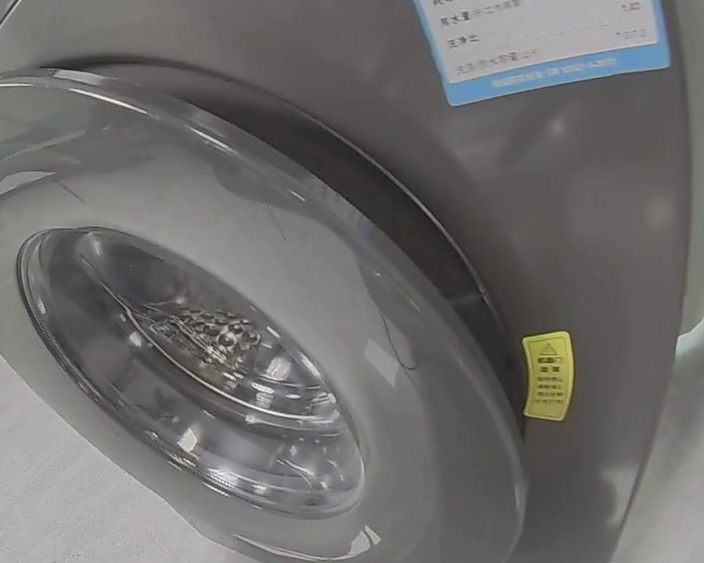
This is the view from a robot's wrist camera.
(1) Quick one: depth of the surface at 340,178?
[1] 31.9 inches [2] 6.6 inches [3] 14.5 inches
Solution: 2
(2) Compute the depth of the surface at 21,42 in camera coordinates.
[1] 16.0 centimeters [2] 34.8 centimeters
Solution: 1
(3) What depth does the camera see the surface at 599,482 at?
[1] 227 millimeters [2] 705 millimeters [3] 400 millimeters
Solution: 1
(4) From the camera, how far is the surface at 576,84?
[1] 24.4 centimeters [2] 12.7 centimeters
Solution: 2
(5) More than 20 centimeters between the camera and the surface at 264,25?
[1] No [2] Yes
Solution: 1
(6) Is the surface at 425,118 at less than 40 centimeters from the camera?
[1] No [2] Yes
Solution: 2
